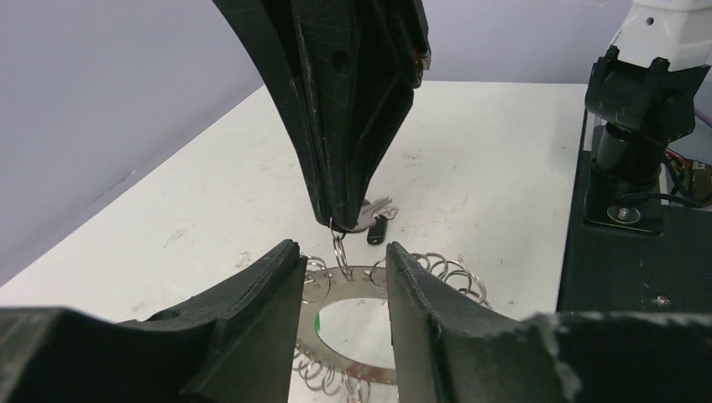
Q1. Guess how far pixel column 617, row 140 is from the lens. (in millimeters)
A1. roughly 398 mm

Q2. I want to know how far pixel column 527, row 220 is from the camera. (in millimeters)
A2. roughly 422 mm

Q3. Compute the depth of pixel column 430, row 342 in camera coordinates. (in millimeters)
A3. roughly 61 mm

Q4. How far off is pixel column 436, row 243 from whoever took this picture in millimeters?
A4. roughly 423 mm

Q5. does pixel column 619, row 198 sit further than 800 mm away from the lens
Yes or no?
A5. no

Q6. Are the camera and pixel column 541, row 264 separated by more than 200 mm? Yes or no?
A6. yes

Q7. Distance of pixel column 500, row 301 from camera < 700 mm? Yes or no?
A7. yes

